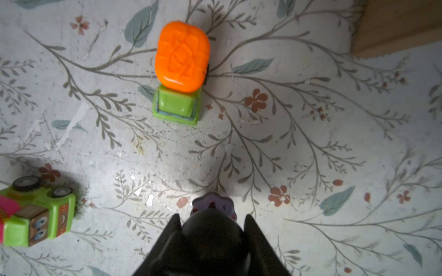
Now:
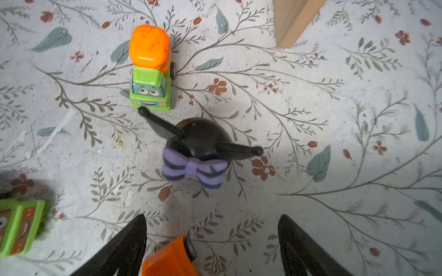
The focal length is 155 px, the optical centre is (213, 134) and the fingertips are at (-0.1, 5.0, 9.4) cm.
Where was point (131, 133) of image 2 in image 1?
[152, 141]
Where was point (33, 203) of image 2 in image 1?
[66, 200]
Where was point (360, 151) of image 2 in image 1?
[382, 196]
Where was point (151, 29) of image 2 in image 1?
[187, 34]
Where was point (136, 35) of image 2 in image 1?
[166, 44]
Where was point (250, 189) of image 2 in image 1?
[261, 211]
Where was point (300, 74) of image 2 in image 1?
[362, 100]
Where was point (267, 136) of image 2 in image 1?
[295, 167]
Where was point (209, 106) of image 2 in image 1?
[241, 124]
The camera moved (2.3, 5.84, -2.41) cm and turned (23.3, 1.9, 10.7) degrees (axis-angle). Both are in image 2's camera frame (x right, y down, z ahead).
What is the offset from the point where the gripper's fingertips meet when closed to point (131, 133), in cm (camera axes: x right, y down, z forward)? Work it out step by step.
Same point in image 1: (152, 141)
Lens distortion: small
Without the rotation = (152, 141) rotated by (-23.3, -1.9, -10.7) degrees = (147, 224)
Parallax in y = 224 - 133 = 91 px
Pixels from centre = 224 - 134 = 90 px
Depth = (focal length * move down - pixels from centre * move ahead) / parallax = (155 * 5.84 - 90 * (-2.41)) / 91 = (905.2 - (-216.9)) / 91 = 1122.1 / 91 = 12.3 cm
Right of the camera = (x - centre x) * depth / focal length = (131 - 213) * 12.3 / 155 = -6.5 cm
Down from the camera = (y - centre y) * depth / focal length = (133 - 134) * 12.3 / 155 = -0.1 cm
From the fingertips = (right, down, depth) - fingertips = (-6.5, -0.1, 12.3) - (-0.1, 5.0, 9.4) = (-6.4, -5.1, 2.9) cm
Would the fingertips close on that exact spot? no
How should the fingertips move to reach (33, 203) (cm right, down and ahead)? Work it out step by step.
Same point in image 1: (66, 200)
Lens distortion: small
Without the rotation = (66, 200) rotated by (-23.3, -1.9, -10.7) degrees = (22, 347)
Parallax in y = 347 - 203 = 144 px
Pixels from centre = 347 - 134 = 213 px
Depth = (focal length * move down - pixels from centre * move ahead) / parallax = (155 * 5.84 - 213 * (-2.41)) / 144 = (905.2 - (-513.33)) / 144 = 1418.53 / 144 = 9.9 cm
Right of the camera ~ -11.4 cm
Down from the camera ~ 4.2 cm
From the fingertips = (right, down, depth) - fingertips = (-11.4, 4.2, 9.9) - (-0.1, 5.0, 9.4) = (-11.3, -0.8, 0.5) cm
Would the fingertips close on that exact spot? no
